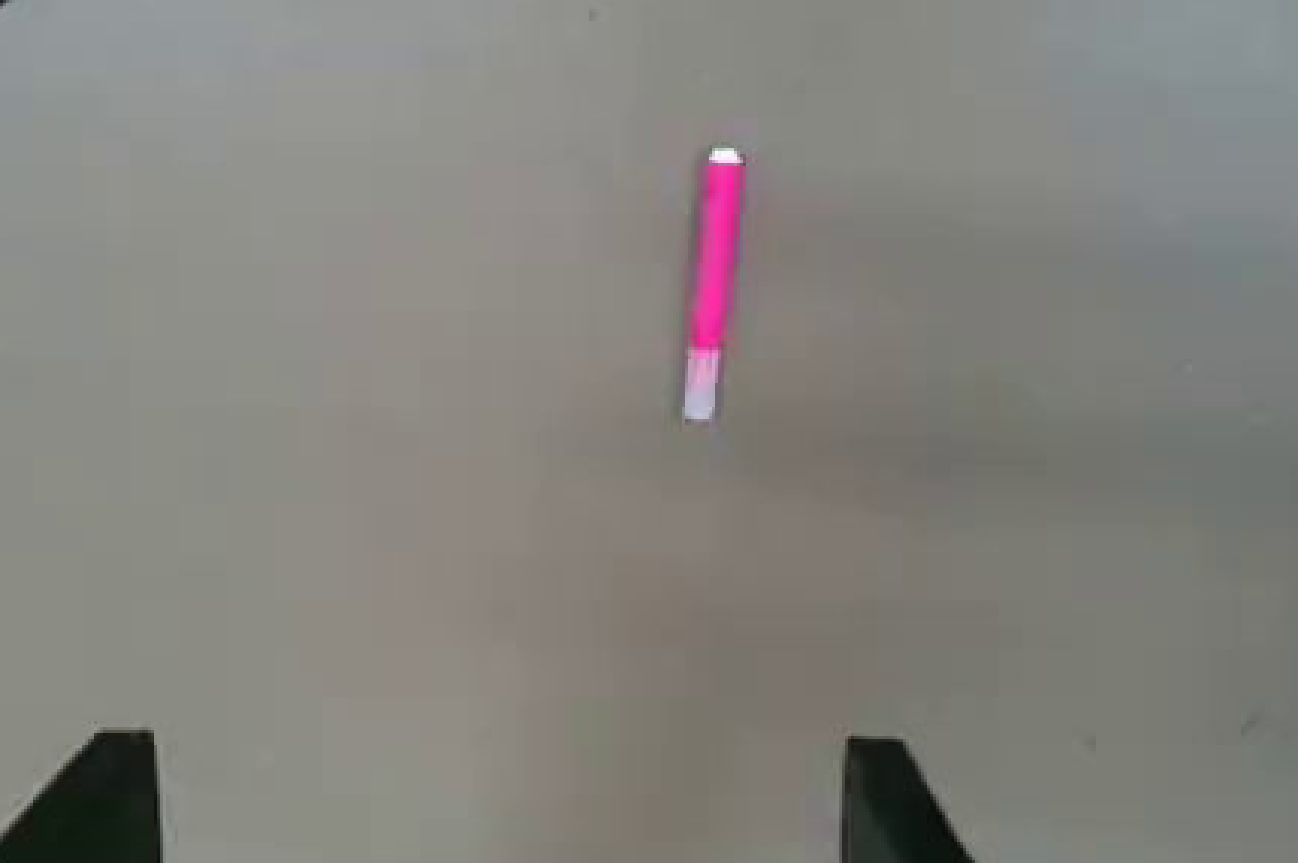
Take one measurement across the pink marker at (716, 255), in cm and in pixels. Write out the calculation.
Real span ≈ 13.3 cm
Endpoints: (701, 422), (727, 148)
Apparent span = √((727 - 701)² + (422 - 148)²) = 275 px
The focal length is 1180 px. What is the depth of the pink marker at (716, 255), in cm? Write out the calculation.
Depth = focal length × real span / apparent span = 1180 × 13.3 / 275 = 57.1 cm
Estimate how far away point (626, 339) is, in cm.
58.4
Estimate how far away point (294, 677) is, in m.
0.64
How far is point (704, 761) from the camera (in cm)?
64.4
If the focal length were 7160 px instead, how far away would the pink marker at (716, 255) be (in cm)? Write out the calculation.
Depth = focal length × real span / apparent span = 7160 × 13.3 / 275 = 346.3 cm
